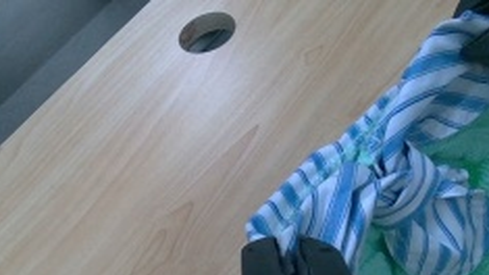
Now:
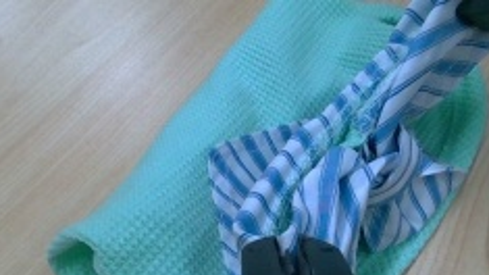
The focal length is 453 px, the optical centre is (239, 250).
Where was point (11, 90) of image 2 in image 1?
[210, 261]
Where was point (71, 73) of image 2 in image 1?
hidden
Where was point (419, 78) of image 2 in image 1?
moved
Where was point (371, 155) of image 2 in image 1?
moved
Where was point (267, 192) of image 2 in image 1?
moved
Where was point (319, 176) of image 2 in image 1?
moved
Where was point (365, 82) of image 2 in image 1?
moved
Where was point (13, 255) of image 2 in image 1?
out of view
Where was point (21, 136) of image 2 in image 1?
out of view
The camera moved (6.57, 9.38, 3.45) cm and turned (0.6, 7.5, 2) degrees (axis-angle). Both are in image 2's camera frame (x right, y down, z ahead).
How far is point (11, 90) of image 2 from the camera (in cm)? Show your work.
In image 1: (210, 261)
Lens distortion: small
Corrected for the turn = (210, 261) rotated by (-0.6, -7.5, -2) degrees = (150, 268)
Shift in y = 268 - 90 = 178 px
Pixels from centre = 268 - 250 = 18 px
Depth = (focal length * move down - pixels from centre * move ahead) / shift = (453 * 9.38 - 18 * 3.45) / 178 = (4249.14 - 62.1) / 178 = 4187.04 / 178 = 23.5 cm
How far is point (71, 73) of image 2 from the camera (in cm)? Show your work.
In image 1: hidden, so can't triangulate
Depth ≈ 23.2 cm
